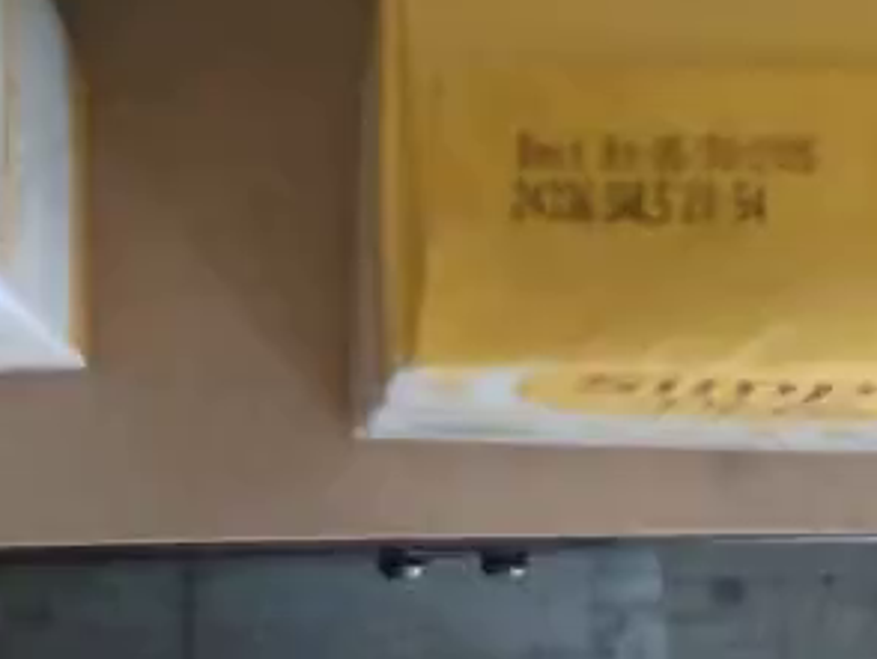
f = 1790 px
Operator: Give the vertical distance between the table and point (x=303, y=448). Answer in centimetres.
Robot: 0.0 centimetres
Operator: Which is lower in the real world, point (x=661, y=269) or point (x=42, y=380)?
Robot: point (x=42, y=380)
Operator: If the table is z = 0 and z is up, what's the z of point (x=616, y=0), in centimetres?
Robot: 13.4 centimetres
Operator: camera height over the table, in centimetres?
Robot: 31.3 centimetres
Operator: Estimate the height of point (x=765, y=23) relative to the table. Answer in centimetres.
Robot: 13.3 centimetres
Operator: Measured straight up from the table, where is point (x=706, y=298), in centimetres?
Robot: 13.4 centimetres
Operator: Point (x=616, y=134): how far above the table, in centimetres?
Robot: 13.5 centimetres
